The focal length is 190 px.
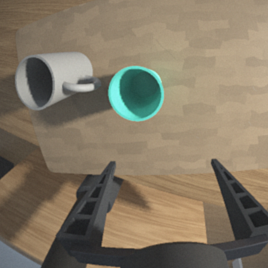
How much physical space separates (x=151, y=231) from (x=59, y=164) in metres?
0.421

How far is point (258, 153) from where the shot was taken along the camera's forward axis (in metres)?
0.297

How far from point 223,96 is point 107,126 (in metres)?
0.209

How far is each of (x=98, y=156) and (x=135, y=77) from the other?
0.173 metres

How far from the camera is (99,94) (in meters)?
0.320

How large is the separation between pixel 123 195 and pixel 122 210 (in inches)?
3.10

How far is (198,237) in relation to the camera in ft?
2.046

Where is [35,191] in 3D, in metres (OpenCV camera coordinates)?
(-0.385, 0.219, 0.645)

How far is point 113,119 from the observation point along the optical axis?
0.333 meters

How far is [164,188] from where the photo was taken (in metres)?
0.373

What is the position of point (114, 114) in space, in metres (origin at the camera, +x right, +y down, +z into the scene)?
(-0.033, -0.033, 0.329)

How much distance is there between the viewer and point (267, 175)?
31.1 cm

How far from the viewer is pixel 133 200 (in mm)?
746

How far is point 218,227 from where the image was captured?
161.1 centimetres

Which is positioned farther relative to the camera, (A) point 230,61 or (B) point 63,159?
(B) point 63,159

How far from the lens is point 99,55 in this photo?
29.1cm

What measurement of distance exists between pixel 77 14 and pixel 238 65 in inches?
10.94

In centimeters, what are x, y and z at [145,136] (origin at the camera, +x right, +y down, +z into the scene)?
(2.1, 0.4, 33.3)

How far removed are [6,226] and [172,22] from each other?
0.704 metres
